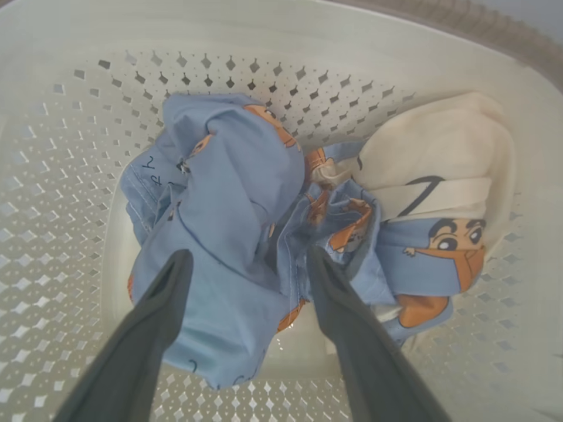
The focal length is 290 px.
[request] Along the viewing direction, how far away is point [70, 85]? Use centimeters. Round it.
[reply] The camera is 12 cm from point [70, 85].
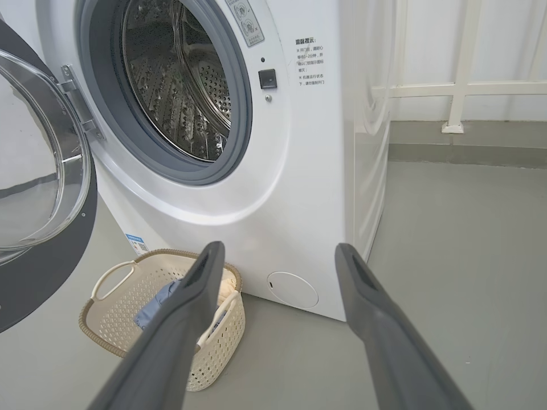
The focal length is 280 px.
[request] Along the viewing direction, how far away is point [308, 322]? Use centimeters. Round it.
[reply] The camera is 56 cm from point [308, 322].
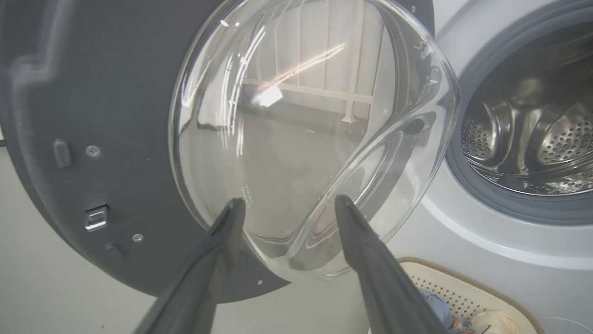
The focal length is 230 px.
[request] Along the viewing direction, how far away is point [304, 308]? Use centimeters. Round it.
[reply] The camera is 52 cm from point [304, 308].
